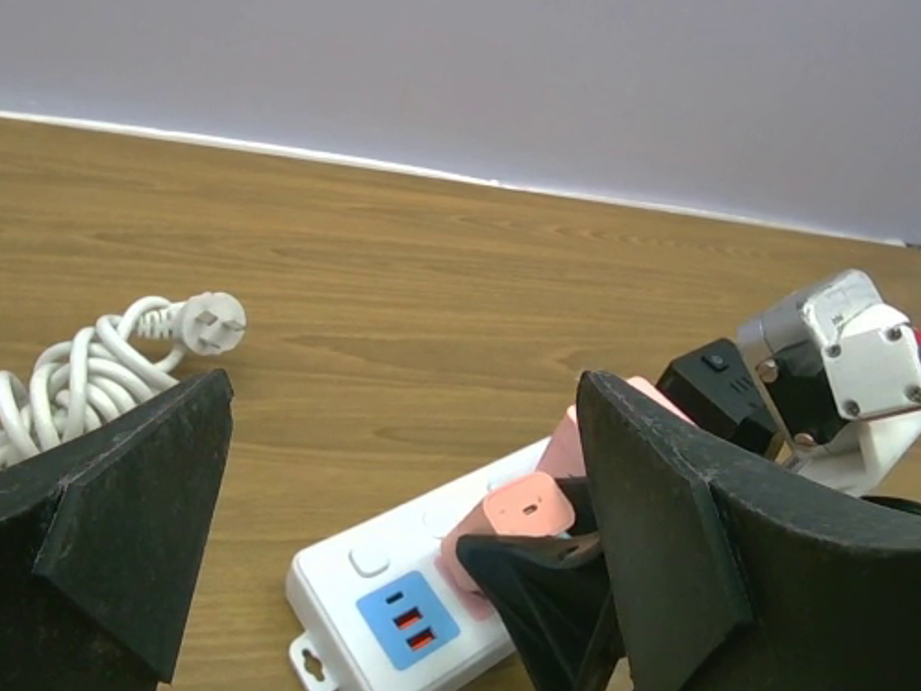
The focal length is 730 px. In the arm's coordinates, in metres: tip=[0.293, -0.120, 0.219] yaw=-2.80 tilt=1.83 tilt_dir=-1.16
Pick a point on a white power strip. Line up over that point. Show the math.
White power strip: pixel (397, 638)
Going straight down, the gripper lands: below the picture
Error right in the picture ≈ 0.038 m
Error up in the picture ≈ 0.049 m
Picture right, in the arm's axes = (cos(yaw), sin(yaw)) = (cos(-2.80), sin(-2.80)) = (-0.942, -0.335)
Picture up, in the arm's axes = (-sin(yaw), cos(yaw)) = (0.335, -0.942)
Move = error right × picture right + error up × picture up = 0.038 × (-0.942, -0.335) + 0.049 × (0.335, -0.942) = (-0.019, -0.059) m
Goal = tip + move = (0.293, -0.120) + (-0.019, -0.059) = (0.274, -0.179) m
Distance to move = √((-0.019)² + (-0.059)²) = 0.062 m
Already lined up (within 0.02 m)? 0.062 ≥ 0.02, so no
